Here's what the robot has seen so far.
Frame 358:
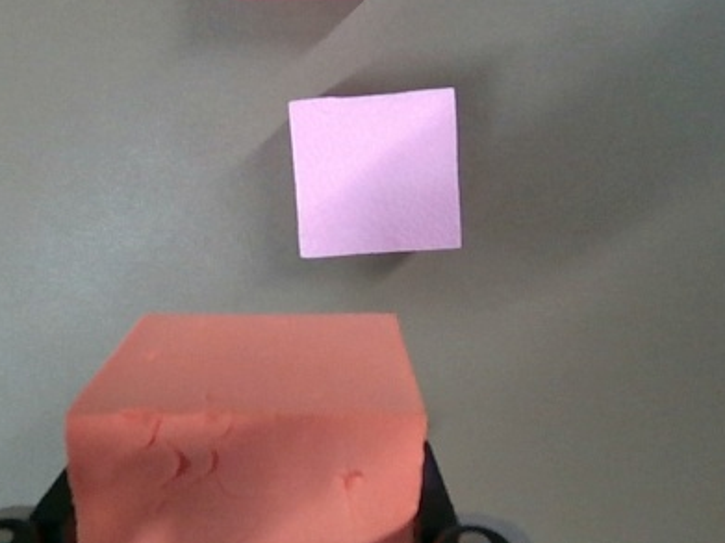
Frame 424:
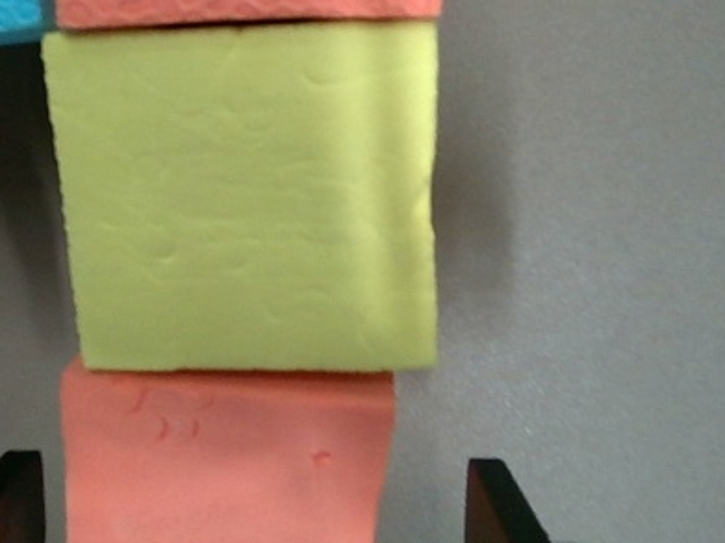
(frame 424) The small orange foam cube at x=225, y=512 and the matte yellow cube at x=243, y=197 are 2.4in apart.
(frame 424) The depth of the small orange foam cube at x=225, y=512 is 5.2in.
